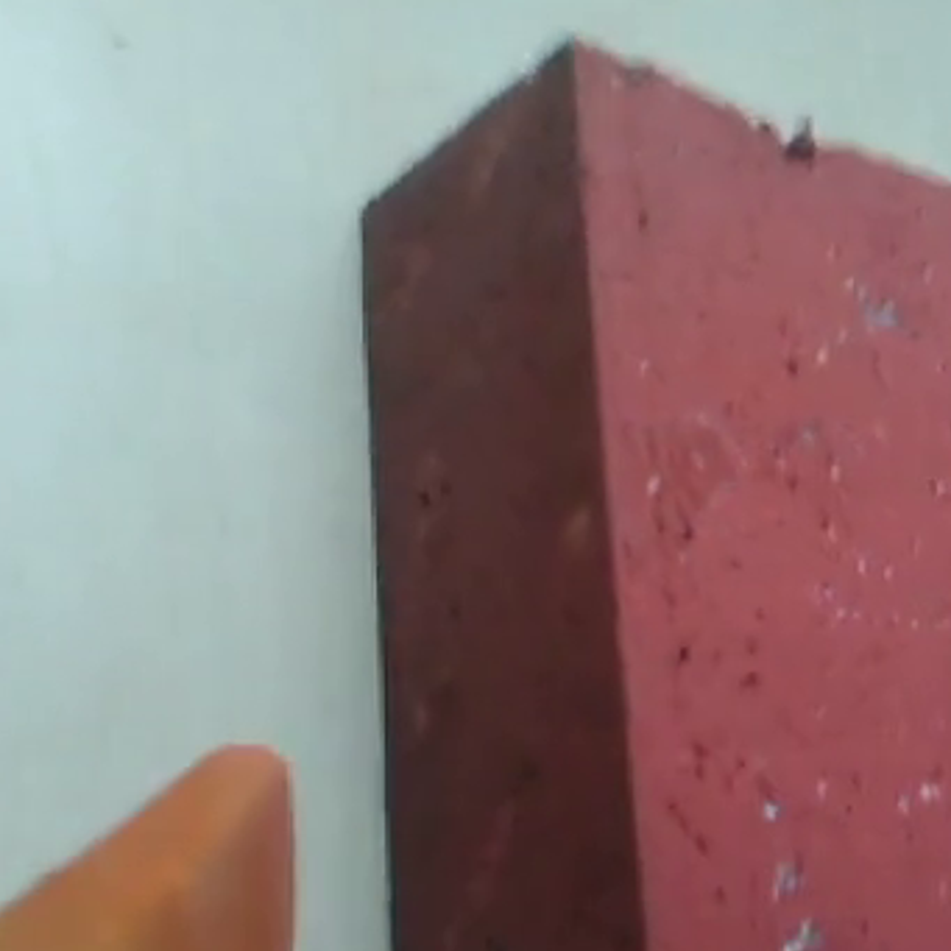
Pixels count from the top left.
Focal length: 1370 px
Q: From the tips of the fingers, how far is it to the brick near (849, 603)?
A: Distance is 4.9cm.
